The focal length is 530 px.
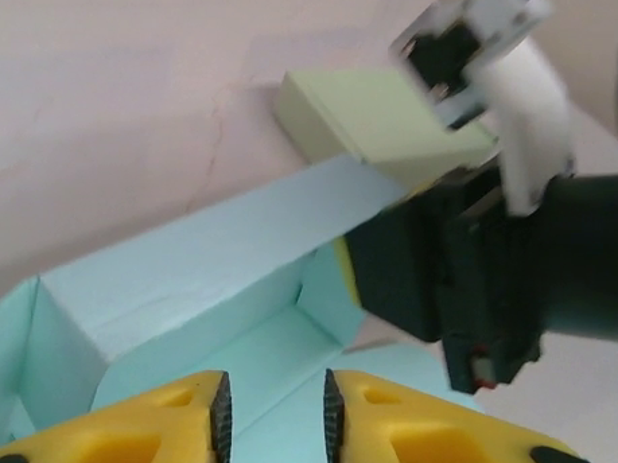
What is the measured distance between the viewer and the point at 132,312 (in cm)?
15.1

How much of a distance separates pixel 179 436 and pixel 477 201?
0.151 m

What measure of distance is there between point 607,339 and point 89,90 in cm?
33.4

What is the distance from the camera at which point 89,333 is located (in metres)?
0.143

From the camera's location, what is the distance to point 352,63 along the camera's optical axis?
526 millimetres

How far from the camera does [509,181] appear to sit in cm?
18.0

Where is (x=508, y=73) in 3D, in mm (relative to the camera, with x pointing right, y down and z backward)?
(64, -51, -172)

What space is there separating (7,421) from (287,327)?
0.143 metres

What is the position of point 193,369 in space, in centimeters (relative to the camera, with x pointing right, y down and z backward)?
(-5.5, 6.5, -25.2)

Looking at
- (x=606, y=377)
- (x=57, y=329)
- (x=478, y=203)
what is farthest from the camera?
(x=606, y=377)

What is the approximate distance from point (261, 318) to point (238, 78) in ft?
0.772

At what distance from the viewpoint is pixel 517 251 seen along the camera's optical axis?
0.181m

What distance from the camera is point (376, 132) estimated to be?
0.377 meters

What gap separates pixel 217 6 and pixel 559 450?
1.698 feet

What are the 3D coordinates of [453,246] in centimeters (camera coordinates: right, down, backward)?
(4.5, 0.5, -17.2)

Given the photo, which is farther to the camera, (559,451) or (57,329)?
(57,329)

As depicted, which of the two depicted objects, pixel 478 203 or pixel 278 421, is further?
pixel 278 421

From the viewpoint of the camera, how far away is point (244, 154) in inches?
14.72

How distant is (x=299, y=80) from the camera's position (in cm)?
38.6

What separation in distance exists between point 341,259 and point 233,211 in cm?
6.3

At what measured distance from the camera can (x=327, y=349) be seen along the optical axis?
11.32 inches

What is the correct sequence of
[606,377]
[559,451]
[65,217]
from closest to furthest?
[559,451] → [65,217] → [606,377]
